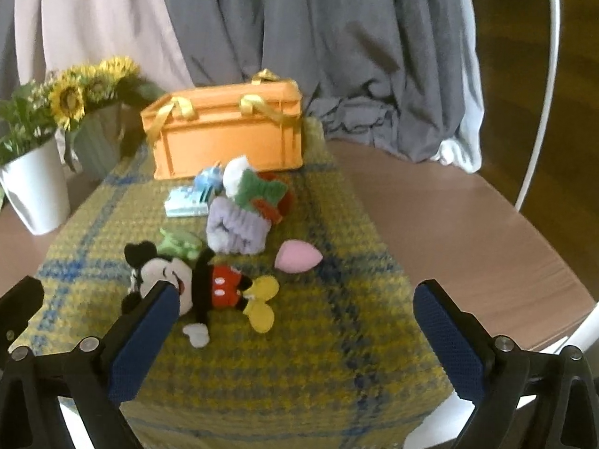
<question>Which half of the picture (right or left) would you mask so that the plush toy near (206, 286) stays visible?</question>
<answer>Right.</answer>
<question>If a spotlight sweeping sideways lit the plush toy first and then the pink sponge, which way was it moving, left or right?</question>
<answer>Right.</answer>
